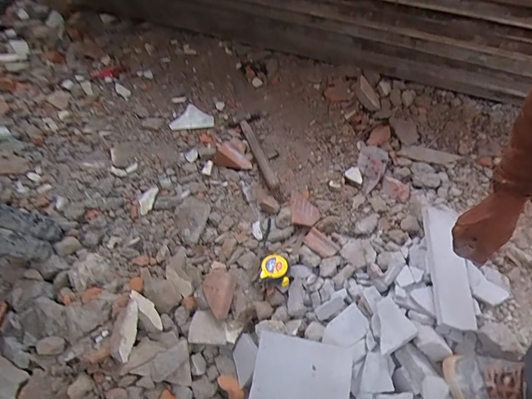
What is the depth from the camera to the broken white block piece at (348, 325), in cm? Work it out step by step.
Edge pixels: (322, 342), (360, 310)
True size across the view ≈ 11.4 cm
Size in the image = √((360 - 322)² + (342 - 310)²) = 50 px
Focal length ≈ 360 px
Distance = focal length · true size / size in the image = 360 · 11.4 / 50 = 82.1 cm
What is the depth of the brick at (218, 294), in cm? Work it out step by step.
Edge pixels: (210, 270), (226, 318)
True size across the view ≈ 12.5 cm
Size in the image = √((226 - 210)² + (318 - 270)²) = 51 px
Distance = focal length · true size / size in the image = 360 · 12.5 / 51 = 88.2 cm
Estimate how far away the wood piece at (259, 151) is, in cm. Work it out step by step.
Edge pixels: (242, 120), (276, 188)
True size across the view ≈ 23.9 cm
Size in the image = √((276 - 242)² + (188 - 120)²) = 76 px
Distance = focal length · true size / size in the image = 360 · 23.9 / 76 = 113.2 cm
